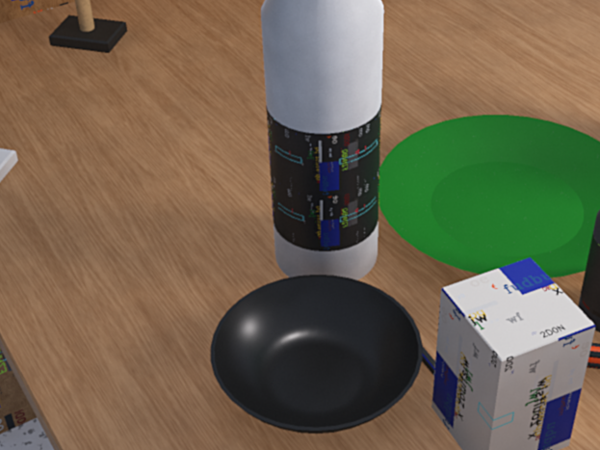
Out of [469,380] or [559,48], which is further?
[559,48]

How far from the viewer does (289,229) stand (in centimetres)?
82.4

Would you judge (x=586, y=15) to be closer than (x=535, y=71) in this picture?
No

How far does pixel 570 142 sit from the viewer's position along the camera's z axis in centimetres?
96.5

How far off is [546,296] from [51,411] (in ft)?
1.21

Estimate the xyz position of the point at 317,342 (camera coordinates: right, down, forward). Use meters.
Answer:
(0.013, 0.091, 0.796)

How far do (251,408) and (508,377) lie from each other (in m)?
0.19

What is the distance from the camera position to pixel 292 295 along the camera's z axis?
805 millimetres

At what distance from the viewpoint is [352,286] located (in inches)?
31.49

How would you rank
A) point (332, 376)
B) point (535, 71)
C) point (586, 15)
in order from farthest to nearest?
point (586, 15) > point (535, 71) > point (332, 376)

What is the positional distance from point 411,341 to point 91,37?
589mm

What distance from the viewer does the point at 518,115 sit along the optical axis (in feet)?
3.39

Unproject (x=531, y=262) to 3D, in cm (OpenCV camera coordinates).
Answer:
(15.5, 2.5, 68.6)

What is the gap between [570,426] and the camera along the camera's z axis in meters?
0.70

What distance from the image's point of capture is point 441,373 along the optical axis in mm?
712

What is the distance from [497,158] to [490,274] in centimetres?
31.3

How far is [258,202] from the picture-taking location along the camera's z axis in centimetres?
93.8

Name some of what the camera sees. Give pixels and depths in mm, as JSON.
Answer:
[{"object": "bowl", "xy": [316, 353], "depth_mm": 787}, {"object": "plate", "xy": [499, 192], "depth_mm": 933}, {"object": "box", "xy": [509, 363], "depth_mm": 625}]
